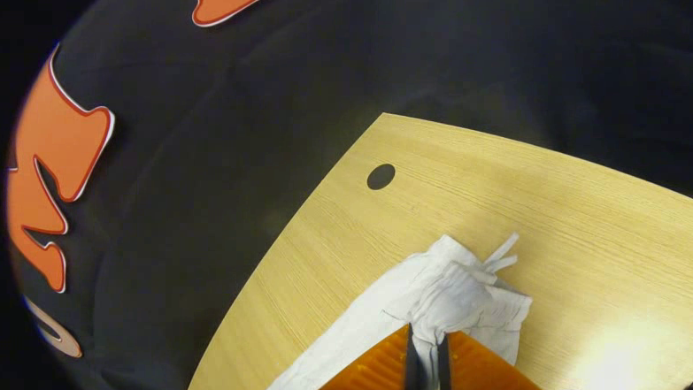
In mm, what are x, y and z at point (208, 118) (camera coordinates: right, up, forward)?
(-211, 125, 370)

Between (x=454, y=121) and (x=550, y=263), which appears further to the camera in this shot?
(x=454, y=121)

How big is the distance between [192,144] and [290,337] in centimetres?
35.7

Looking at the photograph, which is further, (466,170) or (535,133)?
(535,133)

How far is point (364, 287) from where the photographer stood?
362 millimetres

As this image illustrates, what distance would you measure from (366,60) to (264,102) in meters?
0.21

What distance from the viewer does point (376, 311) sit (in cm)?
30.8

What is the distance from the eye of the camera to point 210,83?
343mm

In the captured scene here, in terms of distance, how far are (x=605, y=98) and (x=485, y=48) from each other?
0.34 meters

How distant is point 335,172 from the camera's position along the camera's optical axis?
569 millimetres

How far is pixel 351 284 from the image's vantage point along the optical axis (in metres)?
0.38

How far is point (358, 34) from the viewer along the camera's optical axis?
1.434ft

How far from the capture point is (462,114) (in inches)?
23.53

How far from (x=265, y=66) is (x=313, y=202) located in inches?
11.71

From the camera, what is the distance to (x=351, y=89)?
1.658 ft

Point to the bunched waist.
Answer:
(465,294)

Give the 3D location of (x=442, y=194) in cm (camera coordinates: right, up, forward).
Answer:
(13.3, 0.2, 37.6)

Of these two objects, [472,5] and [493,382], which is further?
[472,5]
